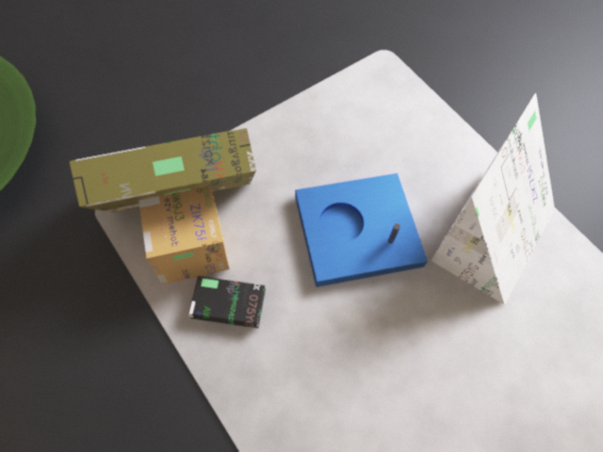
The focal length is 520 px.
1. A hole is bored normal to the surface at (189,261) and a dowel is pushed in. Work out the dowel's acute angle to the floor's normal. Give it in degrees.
90°
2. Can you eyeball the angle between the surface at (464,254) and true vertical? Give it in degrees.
0°
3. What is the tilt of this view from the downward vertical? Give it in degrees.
27°
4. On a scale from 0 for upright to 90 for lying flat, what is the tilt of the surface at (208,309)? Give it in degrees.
90°
